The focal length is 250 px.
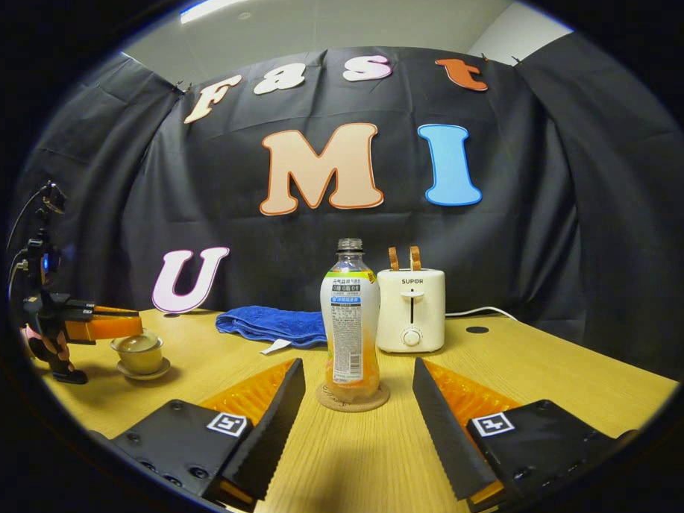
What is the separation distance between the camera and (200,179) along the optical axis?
0.80m

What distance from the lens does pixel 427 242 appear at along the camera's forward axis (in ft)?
2.08

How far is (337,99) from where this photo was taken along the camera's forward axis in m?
0.71

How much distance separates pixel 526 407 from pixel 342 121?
88.0 centimetres

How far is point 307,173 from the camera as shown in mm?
707

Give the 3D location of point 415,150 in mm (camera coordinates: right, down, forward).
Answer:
(216, -368, 640)

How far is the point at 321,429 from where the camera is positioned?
190mm

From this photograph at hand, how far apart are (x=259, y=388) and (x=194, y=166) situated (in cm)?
105.1

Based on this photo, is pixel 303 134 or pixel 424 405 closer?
pixel 424 405

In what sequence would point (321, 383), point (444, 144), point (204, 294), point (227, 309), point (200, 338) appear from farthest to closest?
point (227, 309)
point (204, 294)
point (444, 144)
point (200, 338)
point (321, 383)

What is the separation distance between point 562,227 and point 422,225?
45.9cm

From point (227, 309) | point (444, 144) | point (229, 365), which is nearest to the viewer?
point (229, 365)

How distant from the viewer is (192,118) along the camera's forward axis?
0.84 meters

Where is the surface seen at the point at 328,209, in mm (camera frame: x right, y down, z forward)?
(-42, -161, 702)

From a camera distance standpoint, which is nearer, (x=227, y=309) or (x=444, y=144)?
(x=444, y=144)

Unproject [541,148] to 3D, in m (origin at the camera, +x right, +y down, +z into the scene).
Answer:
(0.647, -0.421, 0.505)

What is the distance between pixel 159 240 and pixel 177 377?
86.0 centimetres

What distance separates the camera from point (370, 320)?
0.23m

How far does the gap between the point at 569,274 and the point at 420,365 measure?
2.356ft

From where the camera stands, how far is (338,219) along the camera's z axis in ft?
2.29

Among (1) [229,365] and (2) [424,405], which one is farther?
(1) [229,365]

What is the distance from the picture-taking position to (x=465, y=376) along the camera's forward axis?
0.910 feet

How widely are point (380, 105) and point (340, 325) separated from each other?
0.82 metres
